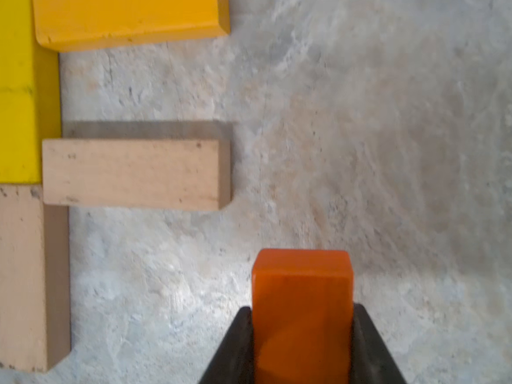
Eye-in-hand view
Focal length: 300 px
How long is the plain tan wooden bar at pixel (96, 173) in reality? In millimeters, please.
92 mm
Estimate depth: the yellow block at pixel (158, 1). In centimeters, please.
13.3 cm
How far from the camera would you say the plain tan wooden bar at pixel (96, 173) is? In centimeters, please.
14.1 cm
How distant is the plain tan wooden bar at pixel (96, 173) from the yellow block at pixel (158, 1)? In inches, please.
3.2 in
